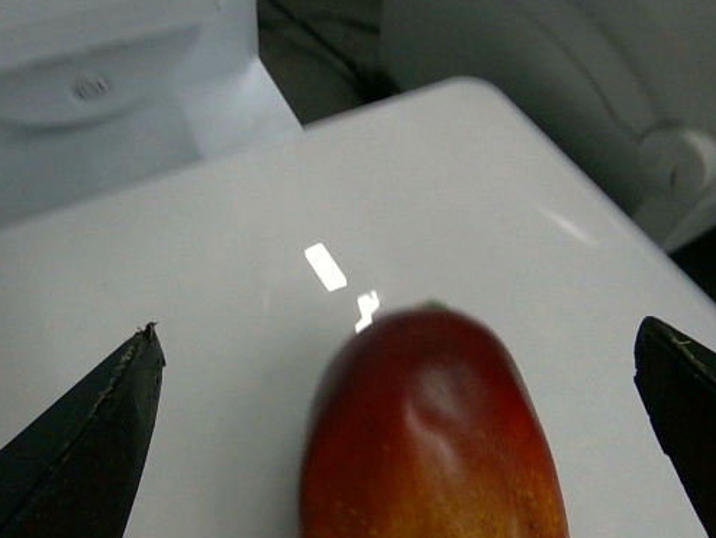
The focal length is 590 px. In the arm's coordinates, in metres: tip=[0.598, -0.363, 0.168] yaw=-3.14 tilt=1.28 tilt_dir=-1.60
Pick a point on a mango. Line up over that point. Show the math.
Mango: at (435, 447)
Going straight down, the gripper lands at: (370, 440)
Error right in the image ≈ 0.014 m
Error up in the image ≈ -0.002 m
Image right, in the arm's axes = (cos(yaw), sin(yaw)) = (cos(-3.14), sin(-3.14)) = (-1.000, -0.002)
Image up, in the arm's axes = (-sin(yaw), cos(yaw)) = (0.002, -1.000)
Move = error right × image right + error up × image up = 0.014 × (-1.000, -0.002) + (-0.002) × (0.002, -1.000) = (-0.014, 0.002) m
New position = tip + move = (0.598, -0.363) + (-0.014, 0.002) = (0.584, -0.361) m
Length of the move = √((-0.014)² + 0.002²) = 0.014 m
Already lined up (within 0.02 m)? 0.014 < 0.02, so yes
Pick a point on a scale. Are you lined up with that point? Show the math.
Scale: at (231, 260)
Going straight down, the gripper lands at: (370, 440)
Error right in the image ≈ -0.046 m
Error up in the image ≈ 0.094 m
Image right, in the arm's axes = (cos(yaw), sin(yaw)) = (cos(-3.14), sin(-3.14)) = (-1.000, -0.002)
Image up, in the arm's axes = (-sin(yaw), cos(yaw)) = (0.002, -1.000)
Move = error right × image right + error up × image up = -0.046 × (-1.000, -0.002) + 0.094 × (0.002, -1.000) = (0.046, -0.094) m
New position = tip + move = (0.598, -0.363) + (0.046, -0.094) = (0.644, -0.457) m
Length of the move = √(0.046² + (-0.094)²) = 0.105 m
Lined up (within 0.02 m)? 0.105 ≥ 0.02, so no
